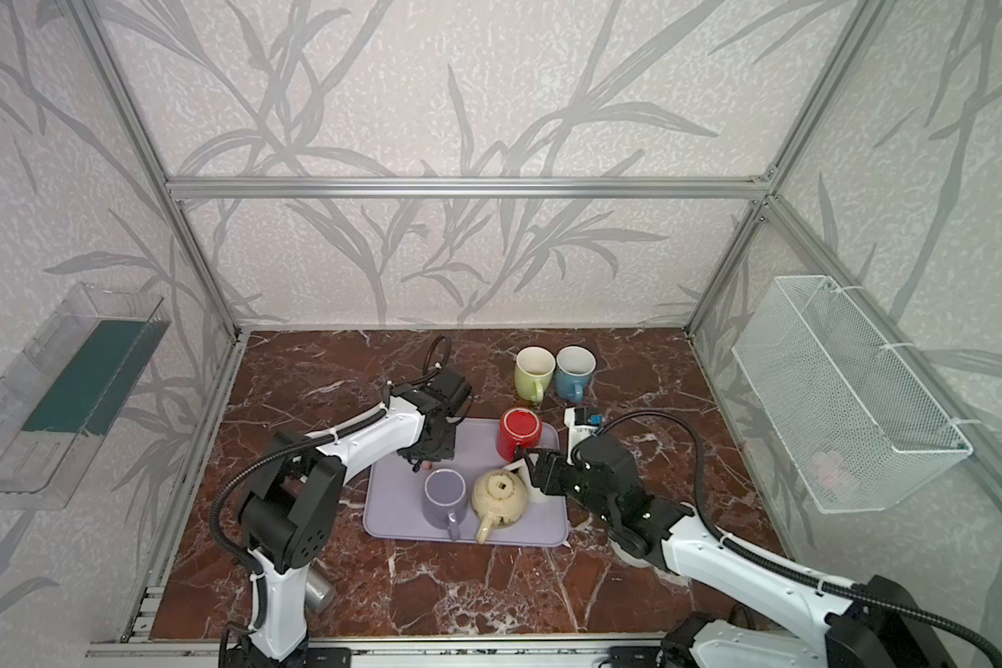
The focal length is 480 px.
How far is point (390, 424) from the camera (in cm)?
62.6
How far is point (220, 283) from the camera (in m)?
1.16
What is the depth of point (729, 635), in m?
0.61
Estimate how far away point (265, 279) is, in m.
1.16
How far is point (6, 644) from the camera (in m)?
0.64
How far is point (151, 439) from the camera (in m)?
0.95
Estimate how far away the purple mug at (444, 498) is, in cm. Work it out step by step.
Edges: (444, 467), (444, 528)
Real size: about 10.5 cm
Apparent size = 528 - 467 = 61 px
Distance = focal length * real size / apparent size = 480 * 10.5 / 61 = 82.6 cm
